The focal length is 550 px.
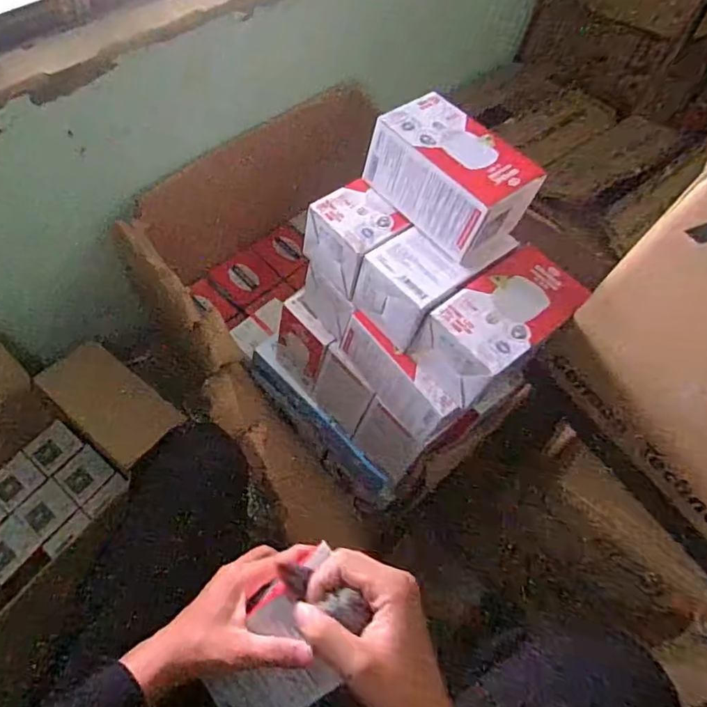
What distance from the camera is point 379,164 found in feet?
1.94

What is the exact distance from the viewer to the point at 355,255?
585 mm

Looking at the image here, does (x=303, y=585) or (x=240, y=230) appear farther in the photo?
(x=240, y=230)

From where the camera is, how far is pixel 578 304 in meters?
0.58

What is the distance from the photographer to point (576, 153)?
1.38m

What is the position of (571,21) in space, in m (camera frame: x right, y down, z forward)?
(0.547, -0.872, 1.496)

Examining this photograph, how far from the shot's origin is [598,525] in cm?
64.5

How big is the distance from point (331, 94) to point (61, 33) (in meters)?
0.59

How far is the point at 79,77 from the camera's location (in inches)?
25.76

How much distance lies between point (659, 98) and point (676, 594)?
121.2 cm

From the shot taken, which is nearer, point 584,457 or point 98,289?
point 584,457

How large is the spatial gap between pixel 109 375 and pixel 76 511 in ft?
0.82

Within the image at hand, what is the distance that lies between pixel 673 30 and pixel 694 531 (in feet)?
4.12

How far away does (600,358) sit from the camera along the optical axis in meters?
0.60

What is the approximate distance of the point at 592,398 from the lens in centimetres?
61.7

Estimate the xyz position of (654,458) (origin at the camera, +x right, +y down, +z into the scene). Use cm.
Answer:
(27.0, 9.4, 59.1)

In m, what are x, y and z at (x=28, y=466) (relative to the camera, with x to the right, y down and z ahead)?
(-0.604, 0.209, 0.948)

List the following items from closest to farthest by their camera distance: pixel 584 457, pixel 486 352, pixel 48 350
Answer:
pixel 486 352 < pixel 584 457 < pixel 48 350

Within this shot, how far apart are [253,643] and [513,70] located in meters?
1.66

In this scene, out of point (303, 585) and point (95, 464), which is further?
point (95, 464)

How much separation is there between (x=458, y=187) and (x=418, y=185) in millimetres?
50

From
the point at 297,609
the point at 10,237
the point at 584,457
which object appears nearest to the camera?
the point at 297,609

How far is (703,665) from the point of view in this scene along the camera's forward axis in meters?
0.62
